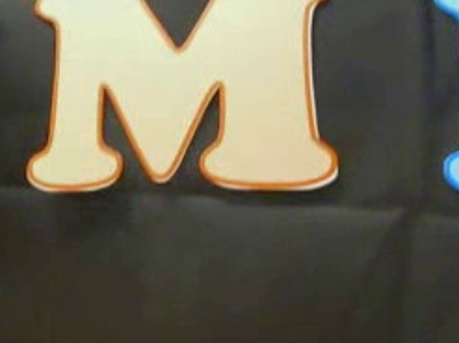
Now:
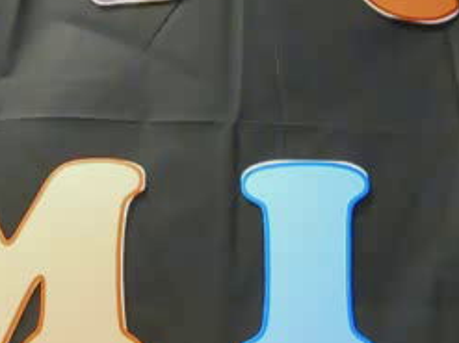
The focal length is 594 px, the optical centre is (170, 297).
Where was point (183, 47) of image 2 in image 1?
out of view
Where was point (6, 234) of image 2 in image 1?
[176, 42]
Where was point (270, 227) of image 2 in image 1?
out of view
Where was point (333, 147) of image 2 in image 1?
out of view
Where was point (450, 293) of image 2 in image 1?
out of view
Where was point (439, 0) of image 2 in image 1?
out of view
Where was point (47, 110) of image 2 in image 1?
out of view
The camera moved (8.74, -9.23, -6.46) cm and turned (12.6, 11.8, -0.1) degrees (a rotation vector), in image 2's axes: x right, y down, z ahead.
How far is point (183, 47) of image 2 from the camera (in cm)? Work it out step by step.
Same point in image 1: out of view, so can't triangulate
Depth by eye ≈ 76.1 cm
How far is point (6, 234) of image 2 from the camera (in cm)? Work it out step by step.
Same point in image 1: (176, 42)
Lens distortion: too large to triangulate
Depth by eye ≈ 75.1 cm
